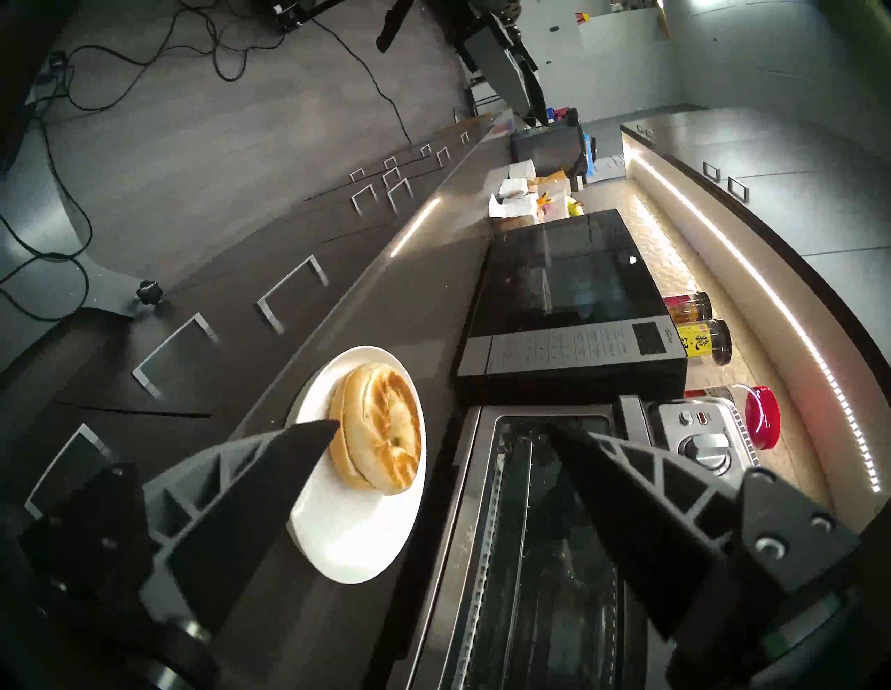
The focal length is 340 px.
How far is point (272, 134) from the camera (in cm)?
129.3
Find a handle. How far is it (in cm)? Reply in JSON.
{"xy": [310, 259], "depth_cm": 40.7}
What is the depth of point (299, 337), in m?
0.257
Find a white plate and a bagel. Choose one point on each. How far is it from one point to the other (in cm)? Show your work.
White plate: at (351, 532), depth ≈ 23.7 cm
Bagel: at (376, 446), depth ≈ 23.2 cm
Gap in the image plane ≈ 7.2 cm
Depth gap = 23.7 - 23.2 = 0.5 cm
Straight-line distance = sqrt(gap in the image plane^2 + depth gap^2) = sqrt(7.2^2 + 0.5^2) = 7.2 cm
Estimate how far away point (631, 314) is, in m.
0.449
